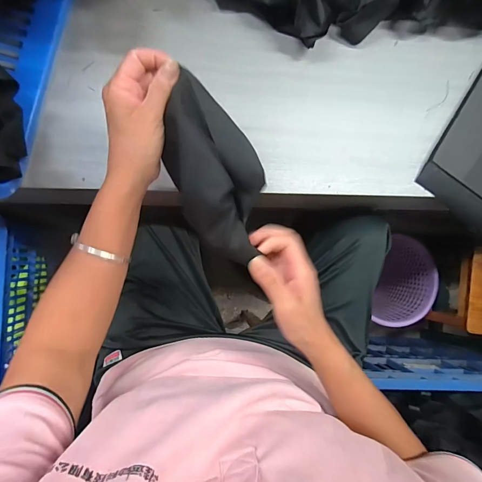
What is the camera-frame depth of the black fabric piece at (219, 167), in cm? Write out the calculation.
Edge pixels: (179, 67), (255, 255)
Real span across the view ~ 20.9 cm
Apparent span = sqrt((255 - 179)**2 + (255 - 67)**2) = 203 px
Focal length ~ 320 px
Distance = focal length * real span / apparent span = 320 * 20.9 / 203 = 32.9 cm
